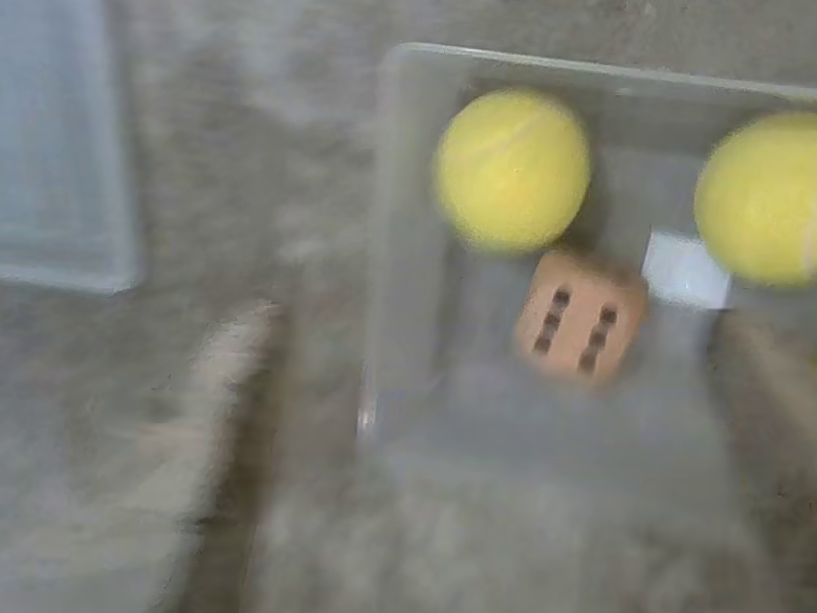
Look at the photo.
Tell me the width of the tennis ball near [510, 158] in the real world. 6.8 cm
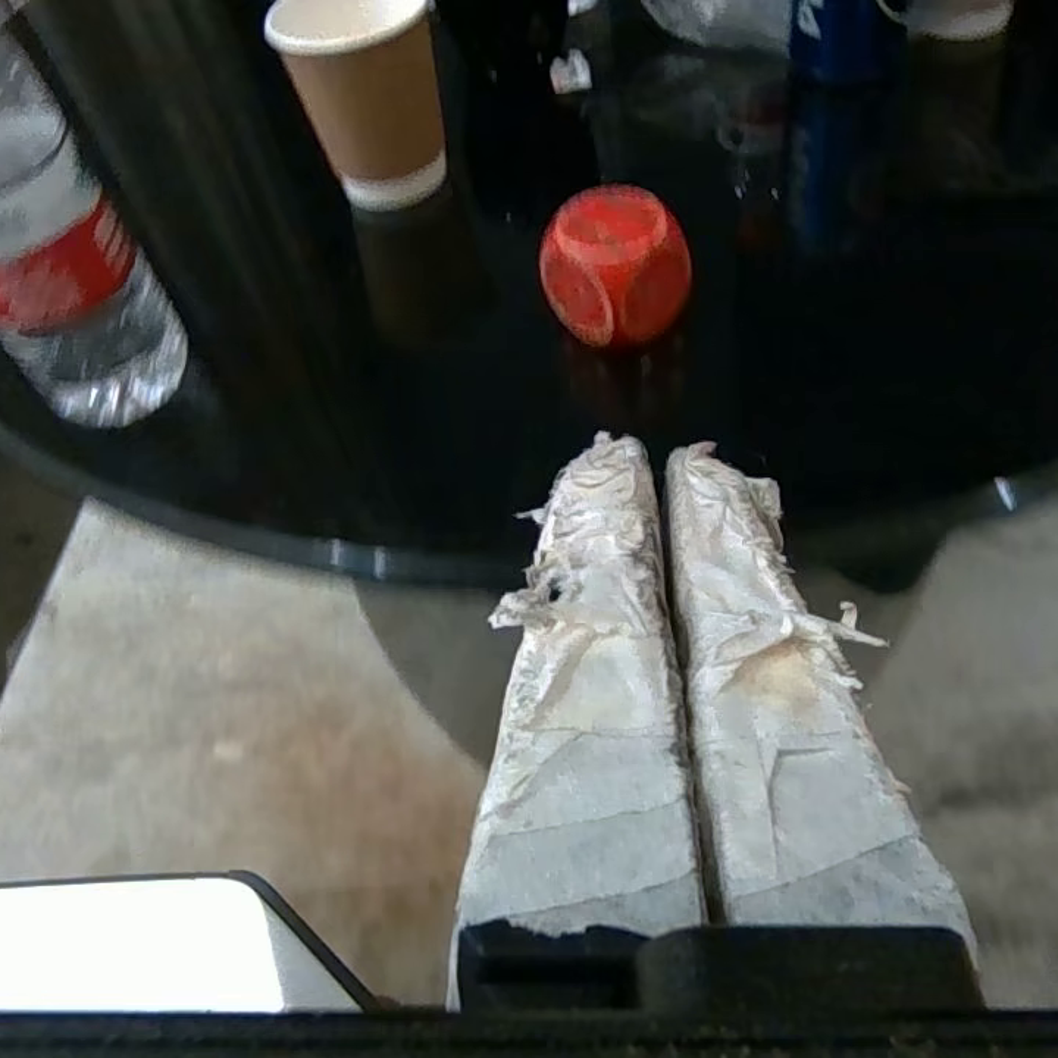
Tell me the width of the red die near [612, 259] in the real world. 6.5 cm
